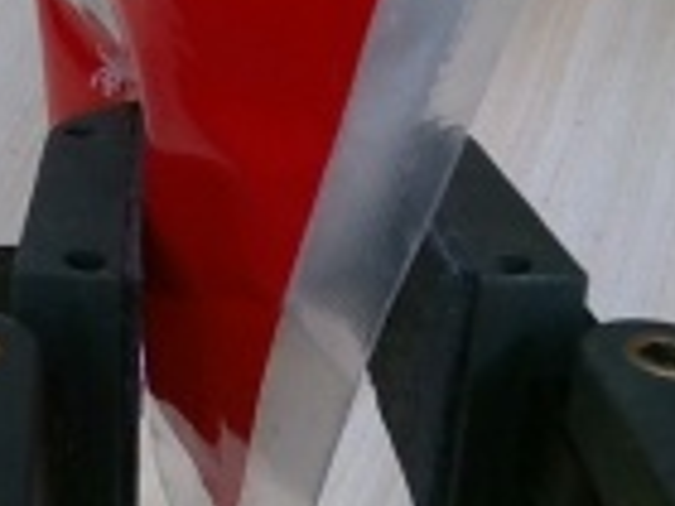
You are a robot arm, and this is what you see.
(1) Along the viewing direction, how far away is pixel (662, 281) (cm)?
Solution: 24.8
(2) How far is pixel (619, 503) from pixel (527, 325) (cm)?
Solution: 1.7
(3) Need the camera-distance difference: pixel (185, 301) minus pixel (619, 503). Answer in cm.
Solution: 2.2
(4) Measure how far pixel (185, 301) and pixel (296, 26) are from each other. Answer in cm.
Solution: 3.0
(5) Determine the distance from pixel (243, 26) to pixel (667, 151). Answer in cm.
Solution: 20.0
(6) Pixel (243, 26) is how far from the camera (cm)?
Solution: 7.8
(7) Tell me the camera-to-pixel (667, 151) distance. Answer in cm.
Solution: 25.9
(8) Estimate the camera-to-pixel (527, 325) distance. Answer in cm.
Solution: 8.6
